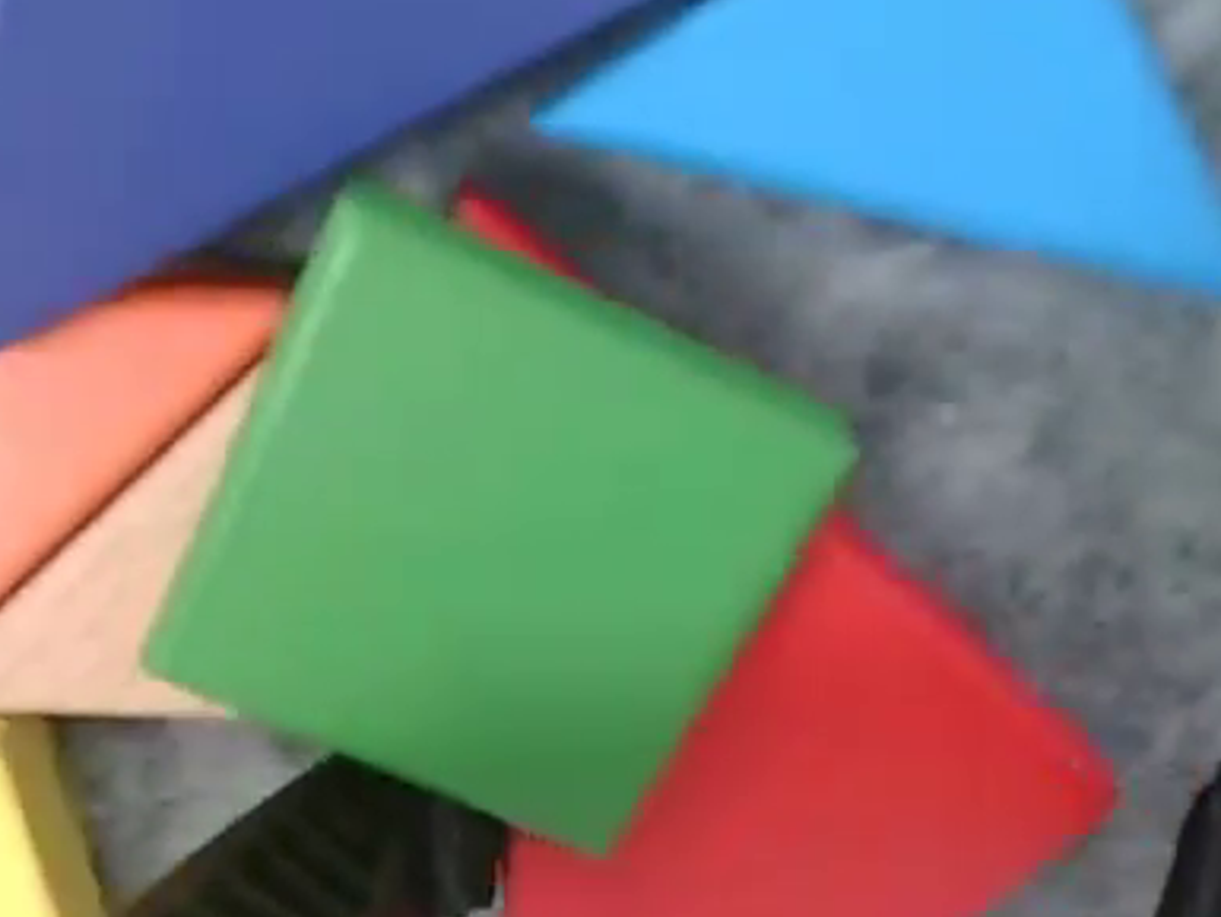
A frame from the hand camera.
<question>Which way, left or right, should the green square at (512, 512) be dragged across the image to reach the red triangle at (873, 782)?</question>
<answer>right</answer>
<question>To land on the green square at (512, 512), should the red triangle at (873, 782) move up or down on screen?</question>
<answer>up</answer>
<question>Is the green square at (512, 512) too broad to fit between fingers with a 84 mm opening?</question>
<answer>no</answer>
